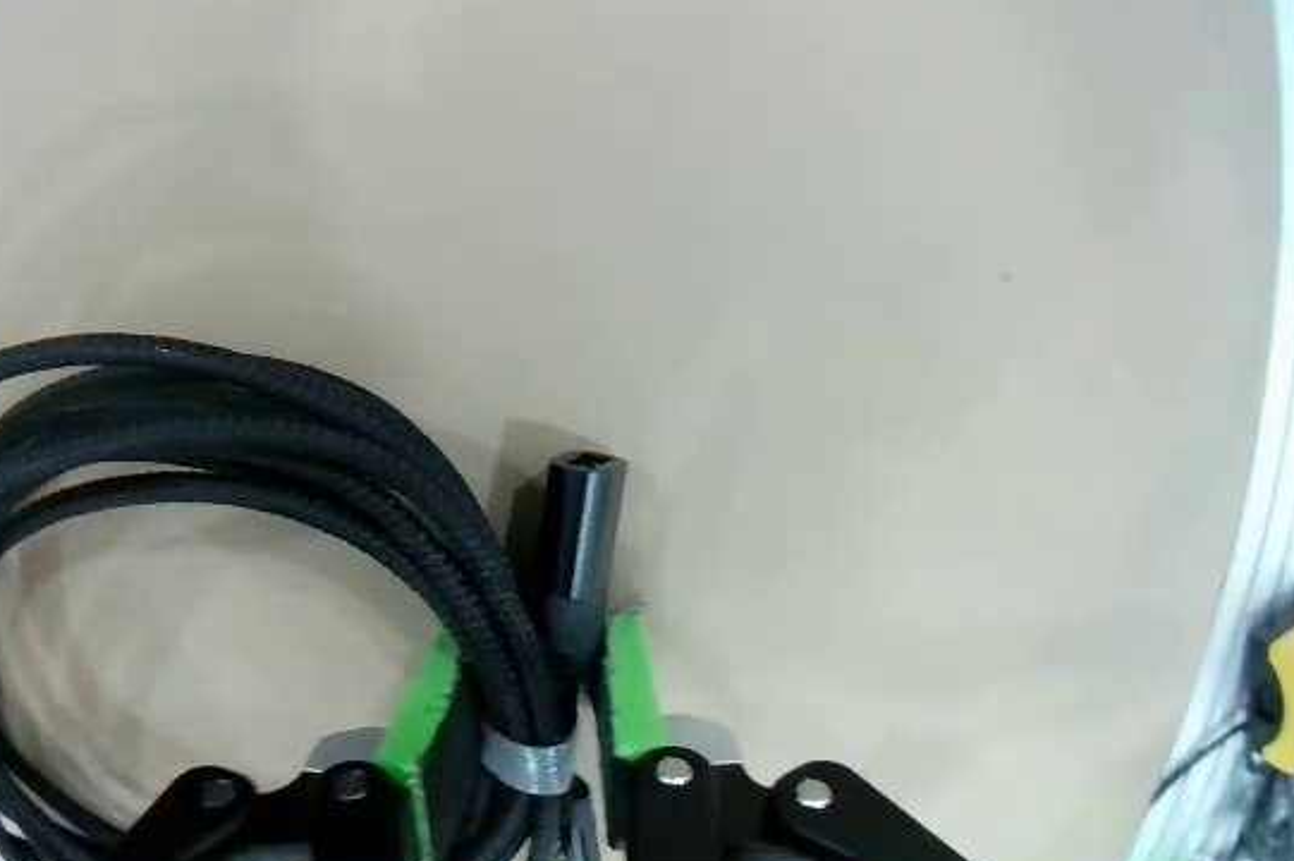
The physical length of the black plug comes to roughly 3 cm.
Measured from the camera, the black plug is 14 cm away.
